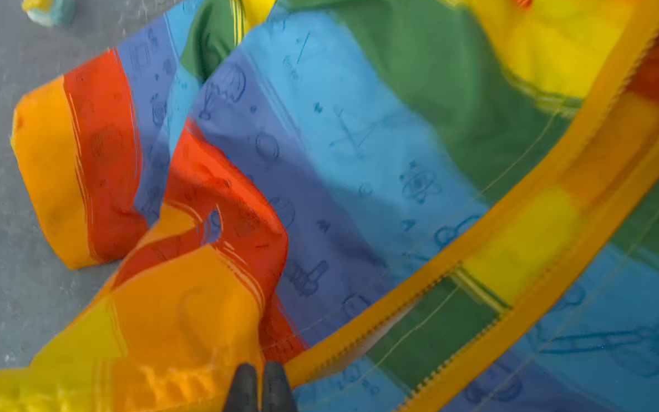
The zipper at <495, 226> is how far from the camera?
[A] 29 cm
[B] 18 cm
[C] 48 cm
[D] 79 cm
[B] 18 cm
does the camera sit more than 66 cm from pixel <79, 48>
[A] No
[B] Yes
[A] No
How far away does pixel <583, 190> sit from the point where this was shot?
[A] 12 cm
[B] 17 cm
[B] 17 cm
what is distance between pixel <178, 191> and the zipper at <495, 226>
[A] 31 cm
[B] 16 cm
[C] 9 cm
[B] 16 cm
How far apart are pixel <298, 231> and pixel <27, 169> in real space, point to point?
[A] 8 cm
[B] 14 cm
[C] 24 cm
[C] 24 cm
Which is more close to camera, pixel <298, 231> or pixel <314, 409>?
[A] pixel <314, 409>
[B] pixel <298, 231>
[A] pixel <314, 409>
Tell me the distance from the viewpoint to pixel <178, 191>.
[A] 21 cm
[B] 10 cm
[A] 21 cm
